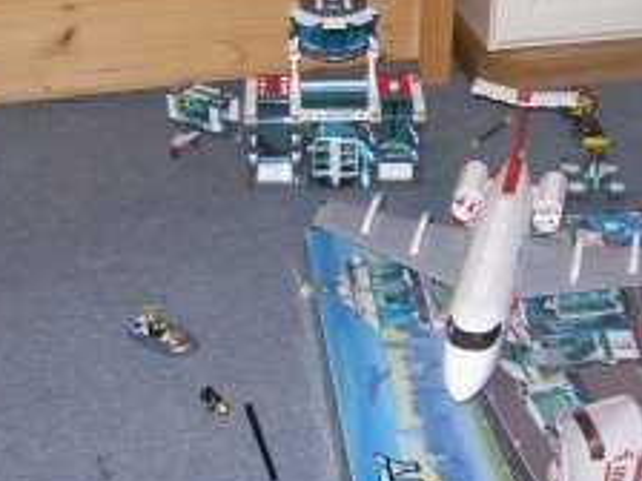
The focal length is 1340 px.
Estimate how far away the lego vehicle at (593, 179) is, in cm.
188.1
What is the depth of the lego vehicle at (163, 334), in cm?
162.3
